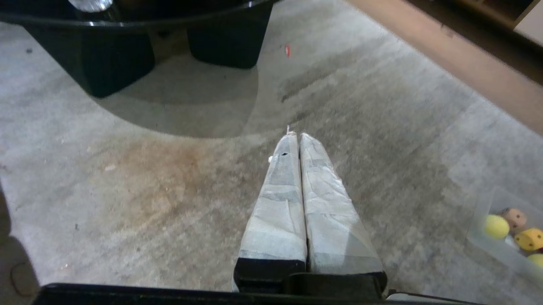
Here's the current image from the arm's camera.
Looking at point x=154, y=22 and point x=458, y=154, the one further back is point x=458, y=154.
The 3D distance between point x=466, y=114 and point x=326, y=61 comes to 22.4 inches.
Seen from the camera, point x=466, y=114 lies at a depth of 40.9 inches.
